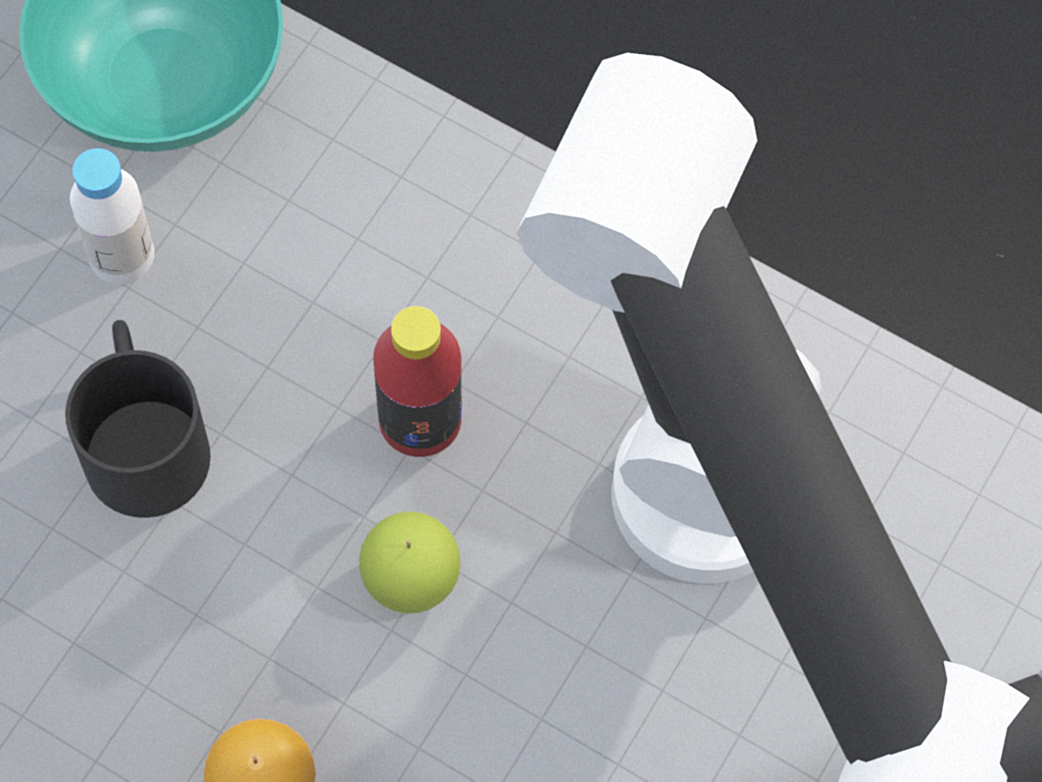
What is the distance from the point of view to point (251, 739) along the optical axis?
1.50 meters

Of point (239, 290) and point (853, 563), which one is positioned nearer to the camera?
point (853, 563)

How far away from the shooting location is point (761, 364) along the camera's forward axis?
1.26 m

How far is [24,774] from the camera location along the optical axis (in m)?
1.55

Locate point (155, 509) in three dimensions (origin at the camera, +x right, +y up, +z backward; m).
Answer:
(-0.238, -0.077, -1.612)

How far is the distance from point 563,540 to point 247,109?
0.36 metres

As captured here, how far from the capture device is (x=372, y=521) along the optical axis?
5.333 ft

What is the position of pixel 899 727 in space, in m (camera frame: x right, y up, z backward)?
(0.192, -0.171, -1.256)

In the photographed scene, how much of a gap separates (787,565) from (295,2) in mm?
1601

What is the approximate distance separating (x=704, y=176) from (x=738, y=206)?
1.39 metres

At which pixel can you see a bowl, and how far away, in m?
[150,65], 1.751 m

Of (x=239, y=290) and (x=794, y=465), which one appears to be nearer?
(x=794, y=465)

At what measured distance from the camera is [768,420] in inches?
49.46

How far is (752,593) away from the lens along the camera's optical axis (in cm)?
161.1

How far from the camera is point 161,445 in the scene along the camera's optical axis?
163.9 centimetres

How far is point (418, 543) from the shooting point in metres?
1.56

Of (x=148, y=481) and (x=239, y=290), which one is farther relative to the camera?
(x=239, y=290)

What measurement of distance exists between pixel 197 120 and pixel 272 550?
321 millimetres
